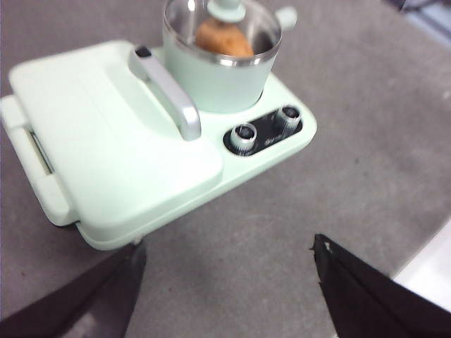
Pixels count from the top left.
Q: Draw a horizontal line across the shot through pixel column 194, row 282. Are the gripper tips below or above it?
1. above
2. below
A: 1
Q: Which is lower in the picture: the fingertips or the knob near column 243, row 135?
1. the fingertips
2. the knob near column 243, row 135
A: 1
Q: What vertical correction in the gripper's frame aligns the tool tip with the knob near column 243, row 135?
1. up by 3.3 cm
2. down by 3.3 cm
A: 2
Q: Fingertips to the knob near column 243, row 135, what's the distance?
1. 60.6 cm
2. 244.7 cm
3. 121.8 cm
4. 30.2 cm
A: 4
